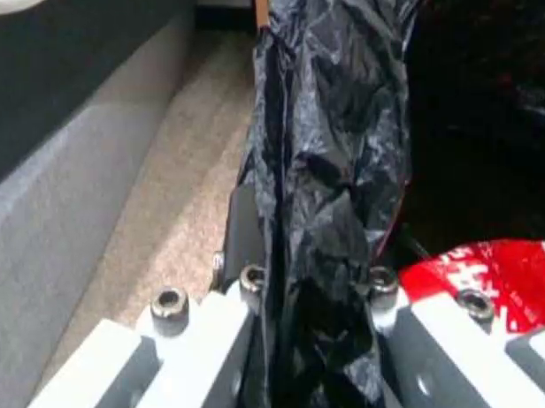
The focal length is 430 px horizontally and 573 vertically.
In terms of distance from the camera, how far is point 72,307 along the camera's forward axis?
0.54 meters

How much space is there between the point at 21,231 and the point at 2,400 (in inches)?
4.98

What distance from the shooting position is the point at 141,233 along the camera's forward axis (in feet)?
2.10

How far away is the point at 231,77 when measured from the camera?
0.95 m

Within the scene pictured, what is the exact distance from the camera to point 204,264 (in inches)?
23.41

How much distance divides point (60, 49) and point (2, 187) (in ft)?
0.40

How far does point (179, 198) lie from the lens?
69.1 cm

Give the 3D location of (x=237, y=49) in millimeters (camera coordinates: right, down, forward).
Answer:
(-85, -282, 1041)

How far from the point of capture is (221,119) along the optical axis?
0.83 meters

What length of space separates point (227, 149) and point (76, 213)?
0.979 ft

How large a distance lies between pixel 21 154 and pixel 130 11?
0.690 feet

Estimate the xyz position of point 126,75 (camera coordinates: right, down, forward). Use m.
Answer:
(-0.223, -0.147, 0.645)

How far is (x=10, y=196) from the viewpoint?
0.42 m

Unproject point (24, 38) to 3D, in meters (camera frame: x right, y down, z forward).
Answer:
(-0.235, -0.118, 0.396)

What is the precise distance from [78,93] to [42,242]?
0.445 ft

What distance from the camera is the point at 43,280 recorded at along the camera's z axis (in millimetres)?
475

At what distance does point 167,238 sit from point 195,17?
0.66 meters

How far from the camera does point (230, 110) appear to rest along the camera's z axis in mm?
853
